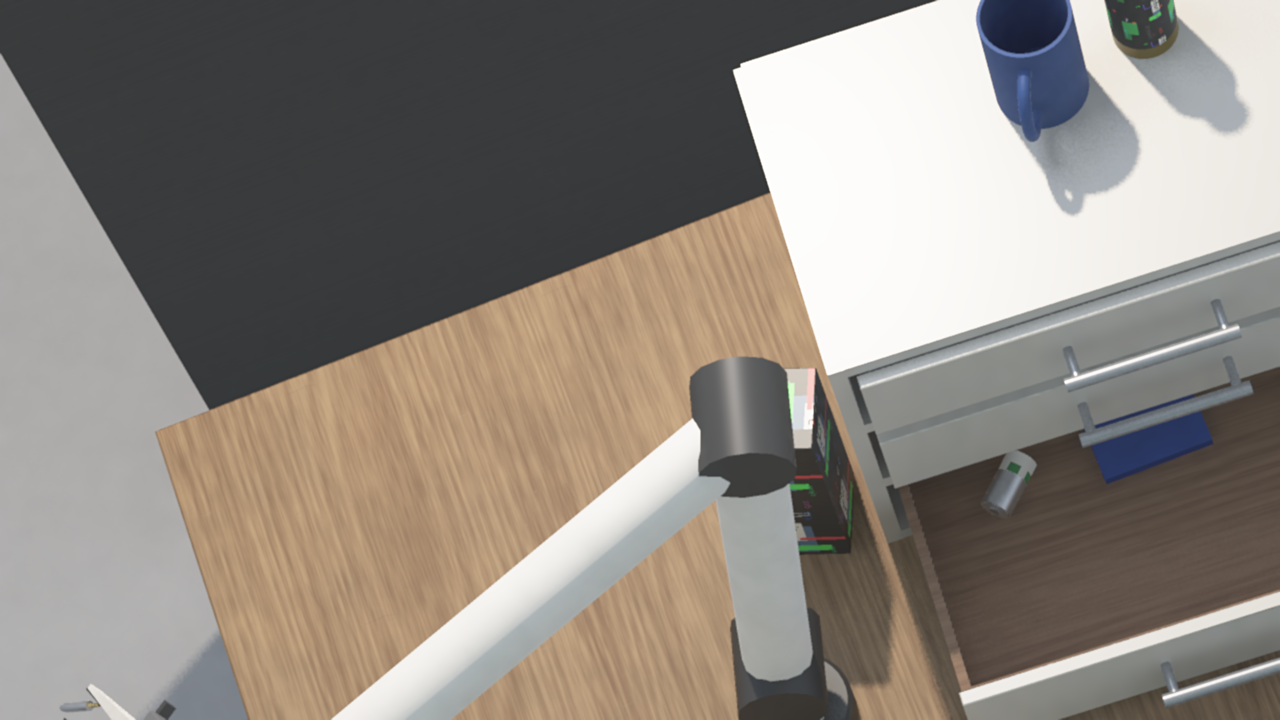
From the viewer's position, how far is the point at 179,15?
15.412ft

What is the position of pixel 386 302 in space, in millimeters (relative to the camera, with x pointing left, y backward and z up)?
(240, -5203, 54)

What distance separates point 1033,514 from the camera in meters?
4.414

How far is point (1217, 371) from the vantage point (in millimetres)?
4306

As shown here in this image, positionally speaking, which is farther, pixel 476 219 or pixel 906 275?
pixel 476 219

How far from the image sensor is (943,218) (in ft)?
13.841

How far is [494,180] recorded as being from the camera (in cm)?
508.1

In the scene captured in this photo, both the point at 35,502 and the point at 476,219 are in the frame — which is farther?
the point at 35,502

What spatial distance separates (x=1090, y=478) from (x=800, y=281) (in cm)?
34.9

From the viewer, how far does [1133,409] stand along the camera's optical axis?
432.6cm

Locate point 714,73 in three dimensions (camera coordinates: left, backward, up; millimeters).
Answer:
(-68, -5047, 263)

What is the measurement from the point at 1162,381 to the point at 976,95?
269mm

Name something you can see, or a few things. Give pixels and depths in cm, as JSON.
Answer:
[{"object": "mug", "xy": [1033, 61], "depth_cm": 414.6}]

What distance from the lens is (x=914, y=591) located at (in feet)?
14.508

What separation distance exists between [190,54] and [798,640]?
88.7 cm

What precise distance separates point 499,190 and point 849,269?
0.935 m

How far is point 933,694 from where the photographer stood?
4.379 metres

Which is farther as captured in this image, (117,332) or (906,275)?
(117,332)
